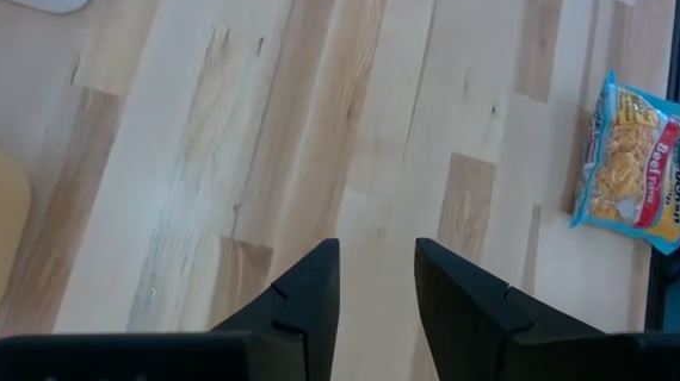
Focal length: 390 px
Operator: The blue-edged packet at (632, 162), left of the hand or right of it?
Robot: right
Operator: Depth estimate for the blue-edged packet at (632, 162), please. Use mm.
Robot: 331
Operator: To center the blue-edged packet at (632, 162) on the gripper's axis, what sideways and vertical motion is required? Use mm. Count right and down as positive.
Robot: 242, 36
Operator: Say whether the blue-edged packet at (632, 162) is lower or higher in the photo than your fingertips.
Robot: higher
